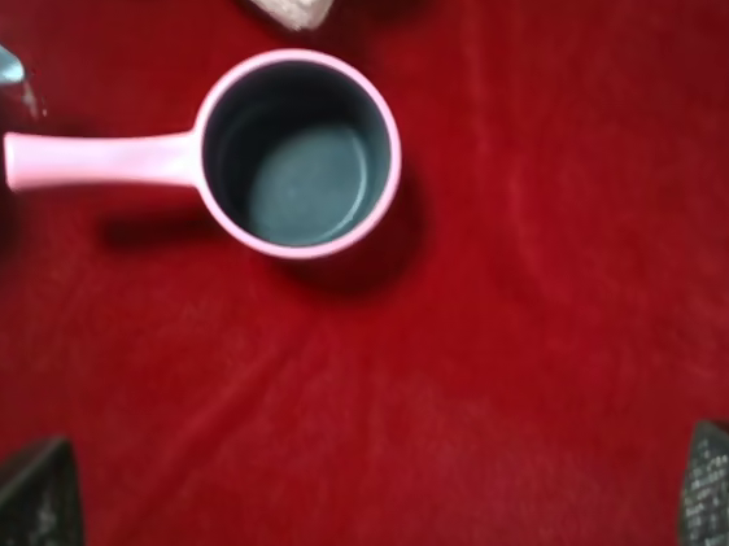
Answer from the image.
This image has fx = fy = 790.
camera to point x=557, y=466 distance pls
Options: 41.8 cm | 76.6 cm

41.8 cm

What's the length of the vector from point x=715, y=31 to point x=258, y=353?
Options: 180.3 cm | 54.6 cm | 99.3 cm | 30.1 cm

30.1 cm

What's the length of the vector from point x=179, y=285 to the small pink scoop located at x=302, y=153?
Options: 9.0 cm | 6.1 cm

9.0 cm

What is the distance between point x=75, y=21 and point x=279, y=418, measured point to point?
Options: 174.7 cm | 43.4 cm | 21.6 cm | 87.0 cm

21.6 cm

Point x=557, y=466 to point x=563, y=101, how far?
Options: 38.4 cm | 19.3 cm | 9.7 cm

19.3 cm

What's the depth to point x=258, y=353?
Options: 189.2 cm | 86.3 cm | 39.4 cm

39.4 cm

